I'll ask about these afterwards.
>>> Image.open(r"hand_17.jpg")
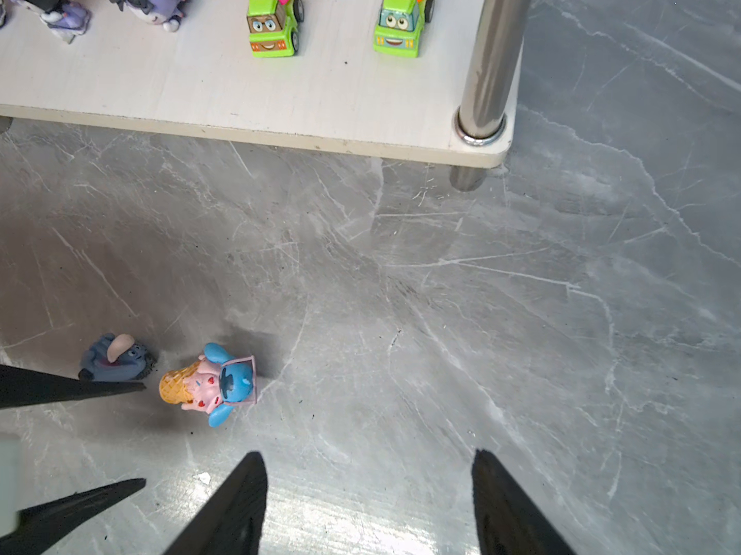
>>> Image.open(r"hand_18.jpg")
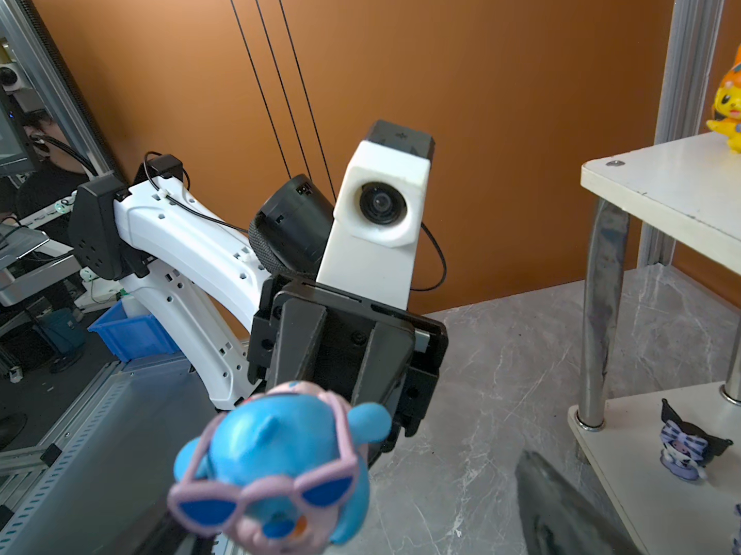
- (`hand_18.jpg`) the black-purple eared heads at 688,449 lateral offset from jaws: Right 28.8 cm.
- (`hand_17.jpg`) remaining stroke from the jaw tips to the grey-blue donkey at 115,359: 14.3 cm.
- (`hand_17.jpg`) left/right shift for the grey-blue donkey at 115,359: Left 18.5 cm.
